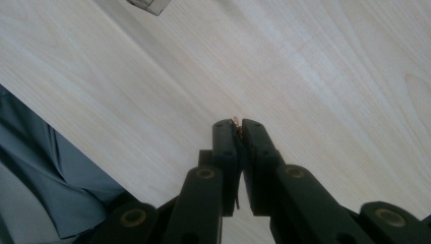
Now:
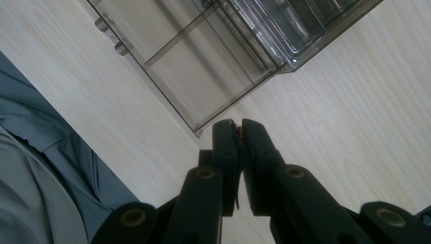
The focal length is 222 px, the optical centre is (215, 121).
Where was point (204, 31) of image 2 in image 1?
out of view
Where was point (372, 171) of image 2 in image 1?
out of view
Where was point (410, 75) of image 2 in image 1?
out of view
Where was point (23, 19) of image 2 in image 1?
out of view
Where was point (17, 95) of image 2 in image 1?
out of view
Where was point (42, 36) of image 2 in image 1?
out of view
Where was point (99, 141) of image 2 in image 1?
[31, 90]
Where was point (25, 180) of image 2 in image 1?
out of view
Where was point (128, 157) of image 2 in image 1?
[77, 108]
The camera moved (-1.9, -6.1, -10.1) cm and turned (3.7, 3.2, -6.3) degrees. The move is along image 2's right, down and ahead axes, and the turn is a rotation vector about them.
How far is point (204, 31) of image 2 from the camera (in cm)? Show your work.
Same point in image 1: out of view, so can't triangulate
Depth: about 26.4 cm
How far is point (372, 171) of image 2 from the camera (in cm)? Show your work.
Same point in image 1: out of view, so can't triangulate
Depth: about 29.8 cm
